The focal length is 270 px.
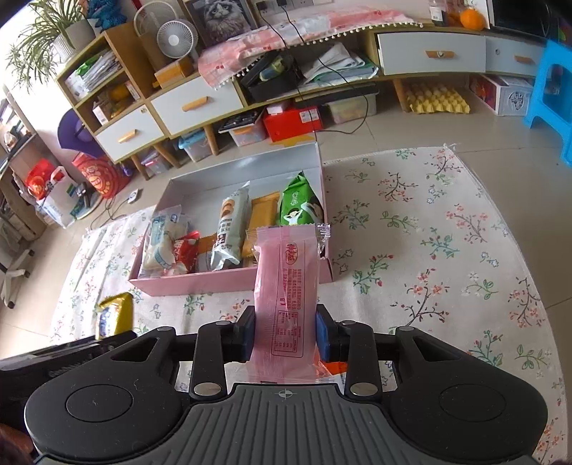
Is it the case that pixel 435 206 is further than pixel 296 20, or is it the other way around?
pixel 296 20

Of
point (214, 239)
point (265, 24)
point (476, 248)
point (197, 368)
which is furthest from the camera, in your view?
point (265, 24)

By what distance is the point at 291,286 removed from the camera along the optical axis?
0.124 metres

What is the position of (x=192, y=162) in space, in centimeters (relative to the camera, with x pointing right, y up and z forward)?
(-44.3, 39.6, 115.9)

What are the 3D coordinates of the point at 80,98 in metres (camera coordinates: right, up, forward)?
(-0.925, 0.663, 0.785)

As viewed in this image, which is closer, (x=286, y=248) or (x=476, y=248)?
(x=286, y=248)

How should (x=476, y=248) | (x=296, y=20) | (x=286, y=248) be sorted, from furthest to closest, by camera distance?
(x=296, y=20), (x=476, y=248), (x=286, y=248)

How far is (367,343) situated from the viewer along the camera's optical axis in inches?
3.05

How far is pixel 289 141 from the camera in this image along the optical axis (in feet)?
3.278

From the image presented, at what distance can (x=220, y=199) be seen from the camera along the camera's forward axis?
386 mm

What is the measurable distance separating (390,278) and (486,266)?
0.105m

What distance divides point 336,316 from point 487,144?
2.994 ft

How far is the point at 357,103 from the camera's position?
2.944ft

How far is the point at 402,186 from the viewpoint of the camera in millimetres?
305

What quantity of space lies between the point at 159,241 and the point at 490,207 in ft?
1.303

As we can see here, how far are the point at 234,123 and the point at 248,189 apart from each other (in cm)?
77.6

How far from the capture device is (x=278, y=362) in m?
0.114

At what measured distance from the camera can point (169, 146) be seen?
1.094 meters

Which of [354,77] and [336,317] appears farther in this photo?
[354,77]

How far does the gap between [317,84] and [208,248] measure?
0.789 m

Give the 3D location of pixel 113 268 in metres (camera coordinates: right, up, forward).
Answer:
(-0.288, -0.036, 0.376)

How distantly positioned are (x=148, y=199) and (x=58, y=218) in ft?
2.950

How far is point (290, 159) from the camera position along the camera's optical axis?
359mm
